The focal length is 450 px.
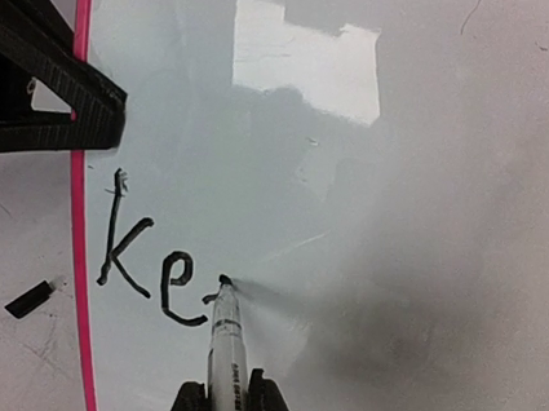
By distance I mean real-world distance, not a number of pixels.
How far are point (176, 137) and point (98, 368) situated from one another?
0.117 metres

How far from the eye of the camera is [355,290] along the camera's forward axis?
13.3 cm

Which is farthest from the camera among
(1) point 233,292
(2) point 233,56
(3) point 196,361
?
(3) point 196,361

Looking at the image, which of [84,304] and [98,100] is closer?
[98,100]

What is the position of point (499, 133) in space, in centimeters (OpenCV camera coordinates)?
(6.0, -1.8, 10.7)

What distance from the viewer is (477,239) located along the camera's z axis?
11.7 centimetres

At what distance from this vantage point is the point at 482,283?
12.1 cm

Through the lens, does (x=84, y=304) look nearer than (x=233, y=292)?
No

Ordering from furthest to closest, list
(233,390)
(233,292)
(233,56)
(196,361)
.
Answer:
(196,361) → (233,292) → (233,56) → (233,390)

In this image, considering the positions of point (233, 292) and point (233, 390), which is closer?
point (233, 390)

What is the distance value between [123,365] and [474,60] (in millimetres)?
172

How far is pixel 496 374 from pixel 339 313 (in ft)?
0.190

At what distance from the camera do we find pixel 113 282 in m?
0.162

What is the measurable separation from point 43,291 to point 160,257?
0.239m

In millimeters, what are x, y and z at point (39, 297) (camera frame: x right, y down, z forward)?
(-190, 79, 325)

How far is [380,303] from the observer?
0.132m

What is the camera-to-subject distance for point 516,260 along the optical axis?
0.115 m

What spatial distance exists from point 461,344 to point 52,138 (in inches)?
5.93

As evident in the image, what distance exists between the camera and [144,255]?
153mm

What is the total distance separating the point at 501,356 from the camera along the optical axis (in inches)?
4.94

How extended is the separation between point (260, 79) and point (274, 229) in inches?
1.75

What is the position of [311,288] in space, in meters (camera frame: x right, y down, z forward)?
(0.012, 0.026, 0.137)

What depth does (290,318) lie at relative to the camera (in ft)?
0.470
